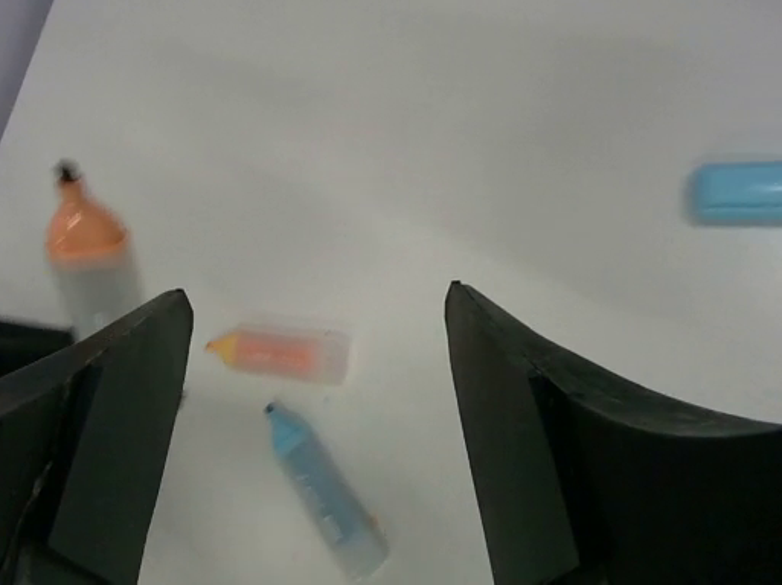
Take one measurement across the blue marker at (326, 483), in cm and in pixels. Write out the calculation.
True size ≈ 2.4 cm
Opposite edges: (302, 499), (341, 475)
Size in pixels = √((341 - 302)² + (499 - 475)²) = 46 px
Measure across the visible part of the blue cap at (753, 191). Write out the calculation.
True size ≈ 2.6 cm
Opposite edges: (753, 160), (753, 226)
Size in pixels = 226 - 160 = 66 px
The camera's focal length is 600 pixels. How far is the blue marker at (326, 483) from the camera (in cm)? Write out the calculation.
Depth = focal length · true size / size in pixels = 600 · 2.4 / 46 = 31.3 cm
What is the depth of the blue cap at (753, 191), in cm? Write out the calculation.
Depth = focal length · true size / size in pixels = 600 · 2.6 / 66 = 23.6 cm
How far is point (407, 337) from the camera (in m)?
0.314
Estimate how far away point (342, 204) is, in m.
0.353
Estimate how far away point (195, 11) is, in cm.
46.2
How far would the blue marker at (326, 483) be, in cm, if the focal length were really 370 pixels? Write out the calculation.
Depth = focal length · true size / size in pixels = 370 · 2.4 / 46 = 19.3 cm
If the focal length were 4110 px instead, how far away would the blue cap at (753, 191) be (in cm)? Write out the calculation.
Depth = focal length · true size / size in pixels = 4110 · 2.6 / 66 = 161.9 cm
